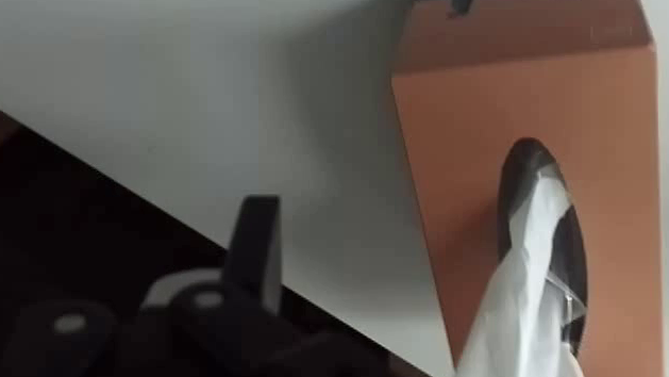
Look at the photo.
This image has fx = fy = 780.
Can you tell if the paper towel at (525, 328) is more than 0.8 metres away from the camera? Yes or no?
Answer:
No.
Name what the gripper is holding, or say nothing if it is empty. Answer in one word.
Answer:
Nothing
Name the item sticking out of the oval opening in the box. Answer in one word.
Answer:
Tissue
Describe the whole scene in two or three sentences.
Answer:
An orange-brown tissue box with a white tissue coming out of its dark oval opening sits on a pale surface at the right. Dark gripper parts show at the lower left, in front of a very dark area beyond the surface's diagonal edge.
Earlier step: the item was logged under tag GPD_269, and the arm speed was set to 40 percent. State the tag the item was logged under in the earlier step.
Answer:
GPD_269
